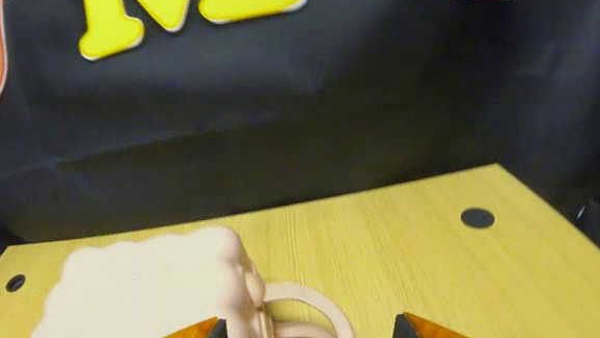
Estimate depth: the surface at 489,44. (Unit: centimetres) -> 38.6
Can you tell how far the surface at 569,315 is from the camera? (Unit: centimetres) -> 25.2
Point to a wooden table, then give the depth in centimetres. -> 505,284, 32.4 cm
